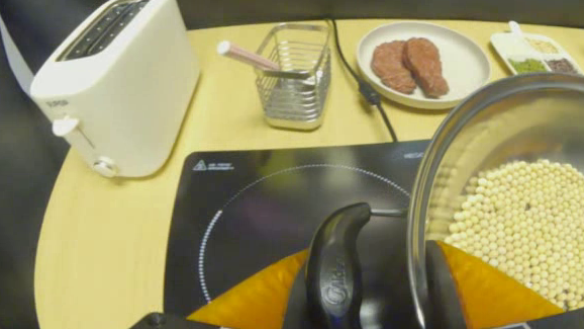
what is distance of the black induction cooktop located at x=258, y=214 to the camera
Use mm. Tell me briefly.
Close to 303 mm.
Which is the closer of the two, the white toaster located at x=121, y=77 or the spot at x=153, y=88? Tell me briefly.
The white toaster located at x=121, y=77 is nearer.
The spot at x=153, y=88 is how far from the white toaster located at x=121, y=77? Use mm. Tell me briefly.
About 67 mm, straight-line.
Verify: the spot at x=571, y=249 has smaller depth from the camera than the spot at x=152, y=161.
Yes.
Determine the distance from the spot at x=449, y=1 to the black induction cooktop located at x=258, y=214. Use mm. Tell me briefly.
Close to 559 mm.
distance camera the spot at x=423, y=10
Use mm. Tell me briefly.
Depth: 524 mm.
From where the camera stands, is the spot at x=116, y=72 or the spot at x=449, y=1 closer? Tell me briefly.
Looks like the spot at x=116, y=72.
I want to know how far the spot at x=372, y=182 is from the camera. Use mm. Tell me briefly.
I'd estimate 301 mm.
